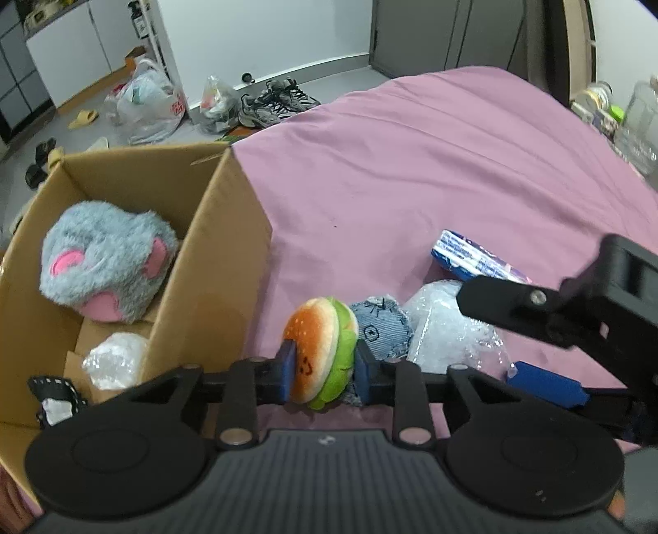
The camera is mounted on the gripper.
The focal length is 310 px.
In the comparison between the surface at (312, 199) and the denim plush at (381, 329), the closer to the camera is the denim plush at (381, 329).
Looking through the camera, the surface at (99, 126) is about 1.102 m away.
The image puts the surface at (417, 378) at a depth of 0.086 m.
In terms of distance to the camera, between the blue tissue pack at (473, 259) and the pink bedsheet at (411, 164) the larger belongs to the pink bedsheet.
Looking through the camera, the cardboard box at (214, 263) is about 0.128 m away.
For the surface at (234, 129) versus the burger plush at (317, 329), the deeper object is the surface at (234, 129).
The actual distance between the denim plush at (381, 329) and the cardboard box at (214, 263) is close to 0.091 m.
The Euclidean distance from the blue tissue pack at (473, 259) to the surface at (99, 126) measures 1.718 m.
